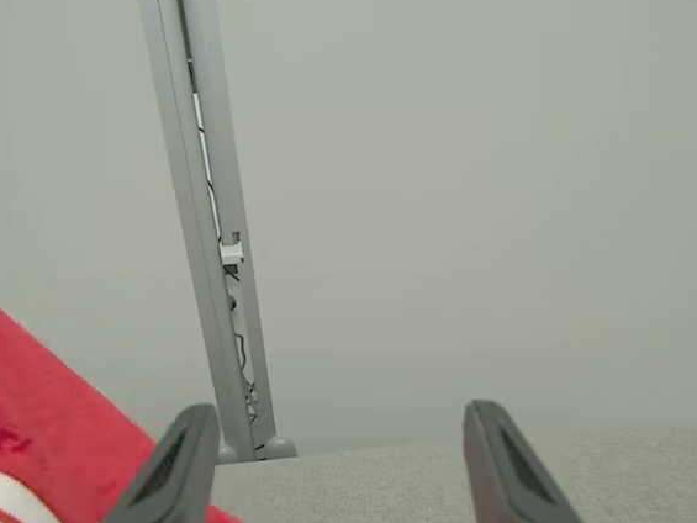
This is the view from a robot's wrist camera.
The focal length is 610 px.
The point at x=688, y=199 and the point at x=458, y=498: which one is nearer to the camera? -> point at x=458, y=498
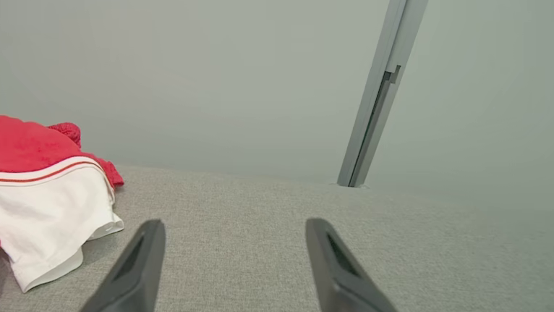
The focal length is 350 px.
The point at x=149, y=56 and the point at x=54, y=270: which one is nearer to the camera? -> point at x=54, y=270
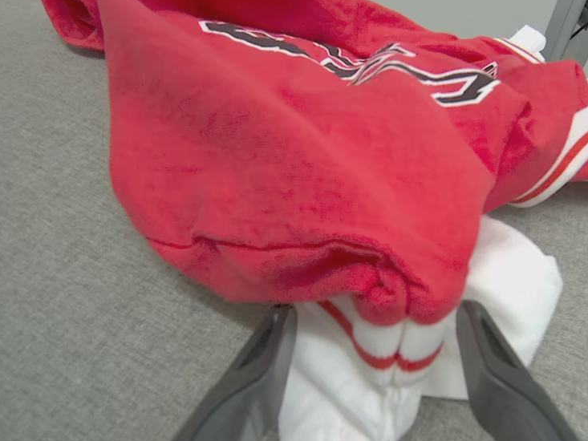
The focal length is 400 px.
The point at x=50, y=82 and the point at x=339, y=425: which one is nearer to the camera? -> point at x=339, y=425
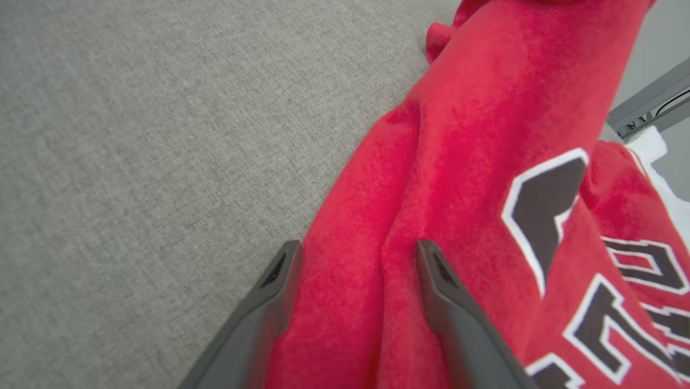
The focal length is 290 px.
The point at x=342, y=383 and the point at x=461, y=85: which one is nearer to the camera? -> point at x=342, y=383
